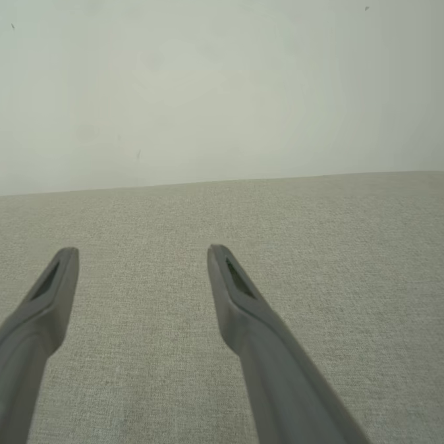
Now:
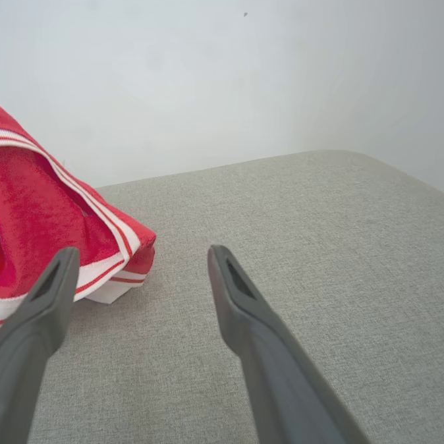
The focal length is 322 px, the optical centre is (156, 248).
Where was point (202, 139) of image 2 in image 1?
[294, 143]
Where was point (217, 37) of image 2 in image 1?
[331, 30]
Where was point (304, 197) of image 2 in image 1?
[435, 229]
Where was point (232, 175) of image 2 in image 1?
[338, 189]
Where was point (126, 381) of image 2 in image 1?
[226, 429]
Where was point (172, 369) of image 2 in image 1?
hidden
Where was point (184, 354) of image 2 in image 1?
hidden
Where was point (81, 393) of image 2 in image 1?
[171, 433]
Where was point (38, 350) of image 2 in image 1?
on the gripper
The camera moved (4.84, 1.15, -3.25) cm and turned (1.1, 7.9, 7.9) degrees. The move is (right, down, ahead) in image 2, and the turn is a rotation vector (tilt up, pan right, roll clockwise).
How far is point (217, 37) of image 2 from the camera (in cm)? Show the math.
In image 1: (331, 30)
Lens distortion: too large to triangulate
Depth by eye ≈ 56.0 cm
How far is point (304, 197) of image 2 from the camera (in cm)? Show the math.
In image 1: (435, 229)
Lens distortion: too large to triangulate
Depth by eye ≈ 36.4 cm
